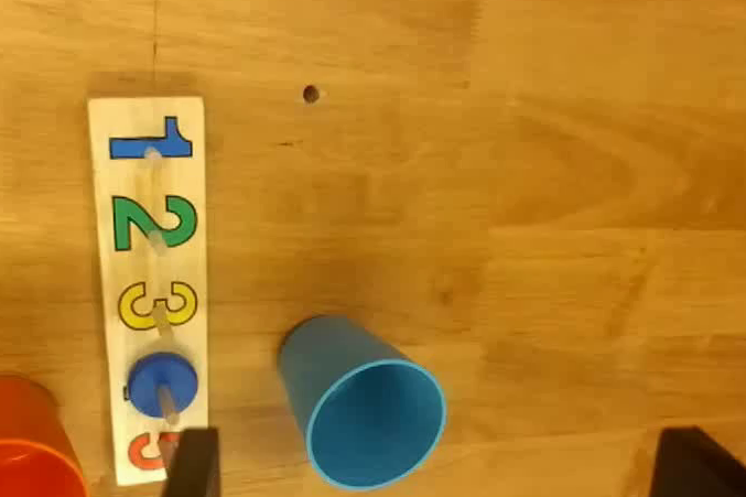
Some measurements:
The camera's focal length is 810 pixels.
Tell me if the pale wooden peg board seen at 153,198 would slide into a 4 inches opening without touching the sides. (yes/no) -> yes
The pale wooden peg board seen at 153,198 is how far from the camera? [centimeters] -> 40.1 centimeters
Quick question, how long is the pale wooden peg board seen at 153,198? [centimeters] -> 21.5 centimeters
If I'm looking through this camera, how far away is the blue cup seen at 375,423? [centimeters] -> 46.2 centimeters
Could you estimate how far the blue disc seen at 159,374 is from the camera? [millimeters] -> 433 millimeters
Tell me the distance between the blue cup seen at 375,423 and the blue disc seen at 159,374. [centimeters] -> 12.5 centimeters
